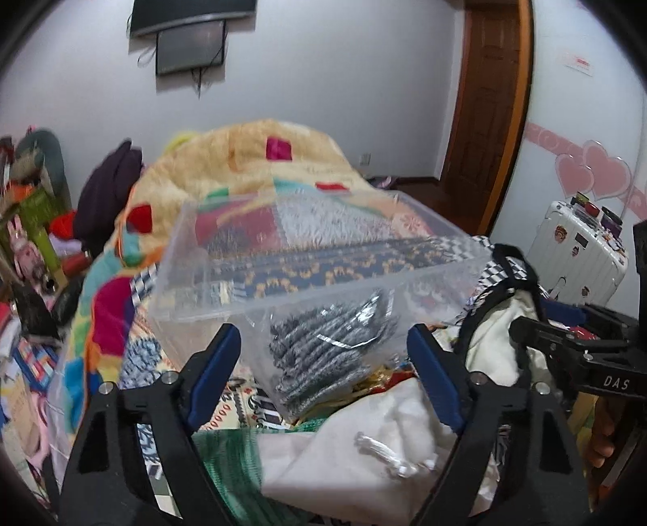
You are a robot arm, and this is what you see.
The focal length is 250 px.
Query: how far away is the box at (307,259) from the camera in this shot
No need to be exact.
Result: 28 centimeters
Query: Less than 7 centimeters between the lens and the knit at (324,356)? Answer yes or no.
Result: no
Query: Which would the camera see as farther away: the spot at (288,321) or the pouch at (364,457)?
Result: the spot at (288,321)
